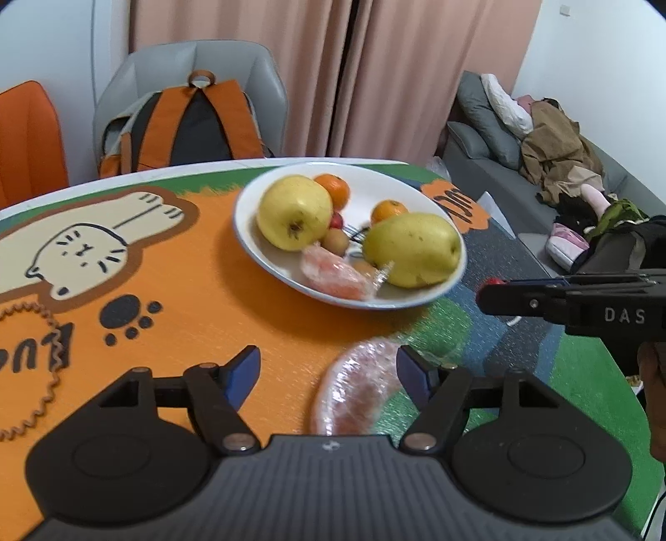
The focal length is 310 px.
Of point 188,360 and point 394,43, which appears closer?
point 188,360

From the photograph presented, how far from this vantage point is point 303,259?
0.219m

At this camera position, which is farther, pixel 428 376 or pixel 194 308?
pixel 194 308

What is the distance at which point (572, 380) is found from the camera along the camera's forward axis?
0.220 meters

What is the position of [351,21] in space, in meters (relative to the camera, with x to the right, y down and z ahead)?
(0.107, -1.239, 1.115)

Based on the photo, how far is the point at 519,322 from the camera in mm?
265

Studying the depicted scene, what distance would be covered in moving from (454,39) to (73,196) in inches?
78.03

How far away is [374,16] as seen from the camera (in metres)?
1.081

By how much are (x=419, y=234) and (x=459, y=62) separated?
195.3 centimetres

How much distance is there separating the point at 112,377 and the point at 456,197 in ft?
1.542

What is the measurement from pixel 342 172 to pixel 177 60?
613 mm

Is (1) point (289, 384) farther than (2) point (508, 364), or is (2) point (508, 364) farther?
(2) point (508, 364)

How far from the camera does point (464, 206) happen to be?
1.373 feet

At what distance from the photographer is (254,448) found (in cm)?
5.6

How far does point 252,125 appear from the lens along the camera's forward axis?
574 mm

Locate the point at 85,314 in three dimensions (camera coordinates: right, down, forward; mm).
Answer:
(-193, 29, 187)

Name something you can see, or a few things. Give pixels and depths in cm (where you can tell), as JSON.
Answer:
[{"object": "sofa", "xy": [494, 176], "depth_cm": 154.9}, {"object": "white plate", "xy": [267, 250]}, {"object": "table mat", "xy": [167, 291], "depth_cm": 22.1}, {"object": "plastic-wrapped grapefruit wedge", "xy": [354, 387], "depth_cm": 18.1}]

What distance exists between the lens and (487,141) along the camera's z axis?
1.677m
